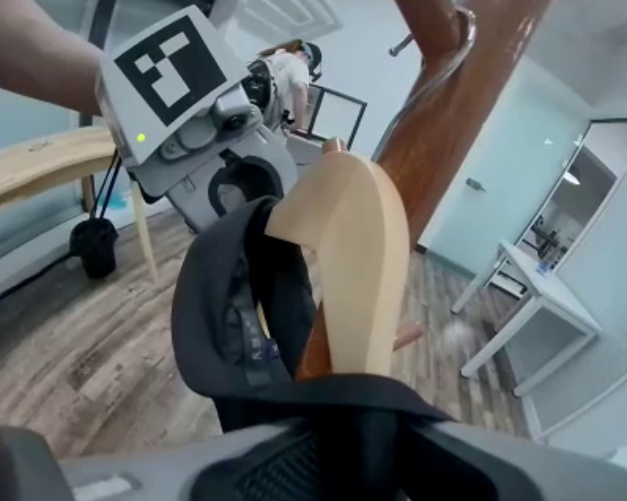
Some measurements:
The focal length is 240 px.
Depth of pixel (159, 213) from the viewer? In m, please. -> Roughly 1.997 meters from the viewpoint.
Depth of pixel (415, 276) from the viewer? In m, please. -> Roughly 2.239 meters from the viewpoint.
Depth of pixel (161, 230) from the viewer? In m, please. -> Roughly 1.786 meters from the viewpoint.
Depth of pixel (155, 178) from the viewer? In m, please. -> Roughly 0.158 meters from the viewpoint.
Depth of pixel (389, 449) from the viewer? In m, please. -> Roughly 0.073 meters from the viewpoint.
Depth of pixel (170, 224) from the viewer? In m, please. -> Roughly 1.897 meters from the viewpoint.
